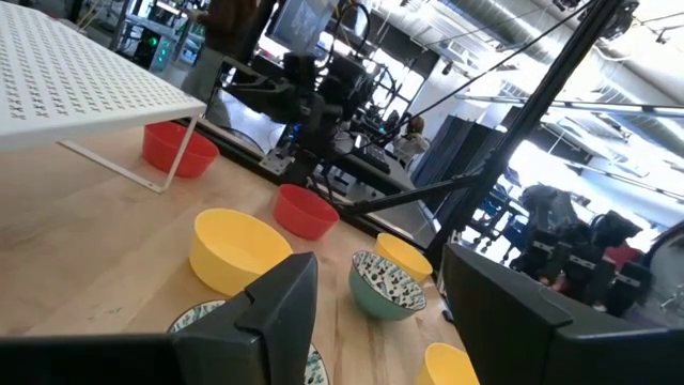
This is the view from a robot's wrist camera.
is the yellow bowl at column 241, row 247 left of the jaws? Yes
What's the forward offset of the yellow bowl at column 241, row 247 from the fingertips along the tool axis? 11.0 inches
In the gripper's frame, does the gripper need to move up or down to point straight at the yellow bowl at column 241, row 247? Down
